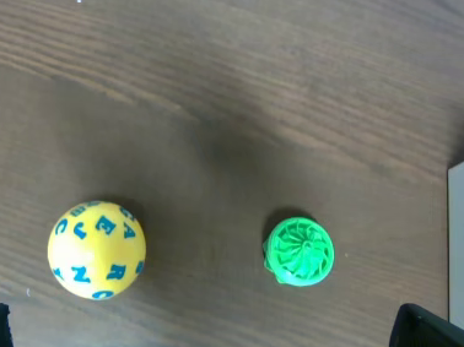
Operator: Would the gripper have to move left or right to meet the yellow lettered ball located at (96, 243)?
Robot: left
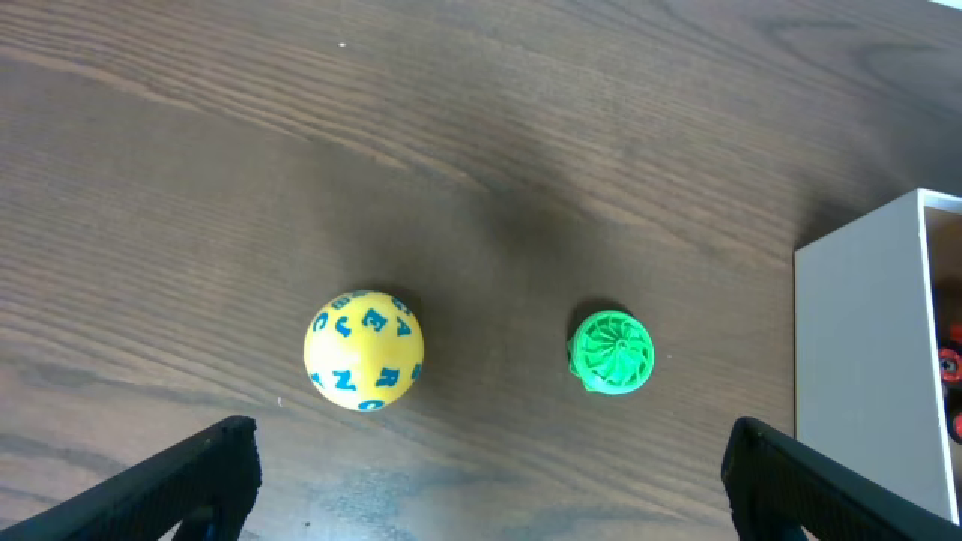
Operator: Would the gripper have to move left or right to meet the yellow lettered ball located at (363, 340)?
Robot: left
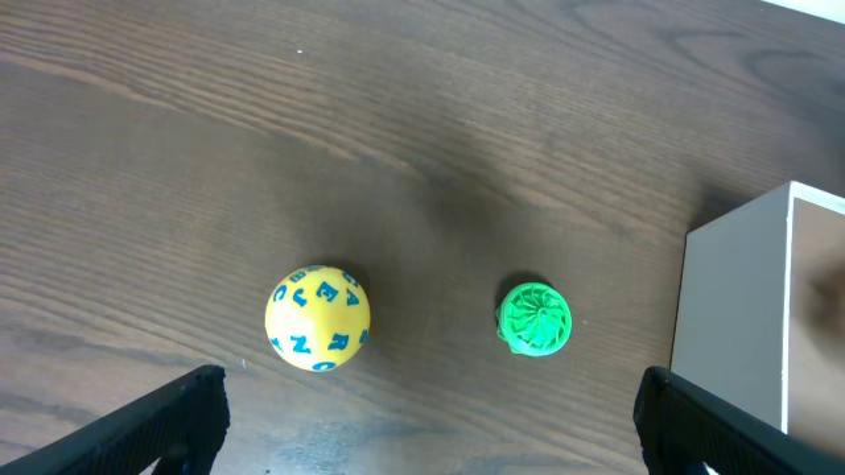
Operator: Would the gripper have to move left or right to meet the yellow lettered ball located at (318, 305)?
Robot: left
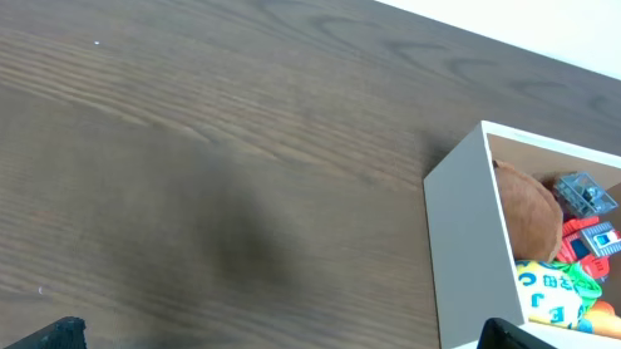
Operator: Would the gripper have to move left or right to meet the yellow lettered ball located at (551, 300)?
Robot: right
